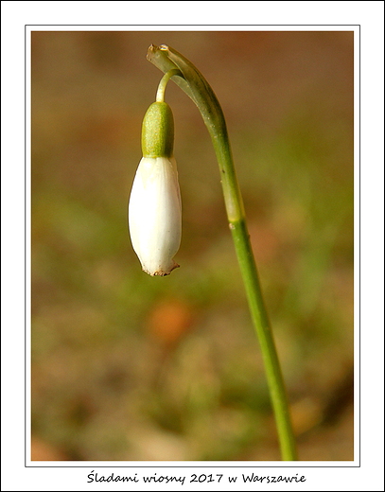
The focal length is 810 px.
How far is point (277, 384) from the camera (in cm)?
13.4
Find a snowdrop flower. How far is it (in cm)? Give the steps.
Position in the image: (155, 195)
Edges: (155, 274), (157, 102)
Size in the image = sqrt((157 - 155)**2 + (274 - 102)**2) = 172 px
Real size ~ 2.6 cm
Distance = focal length * real size / size in the image = 810 * 2.6 / 172 = 12.2 cm
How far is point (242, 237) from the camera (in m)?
0.13
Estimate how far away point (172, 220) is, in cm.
12.3
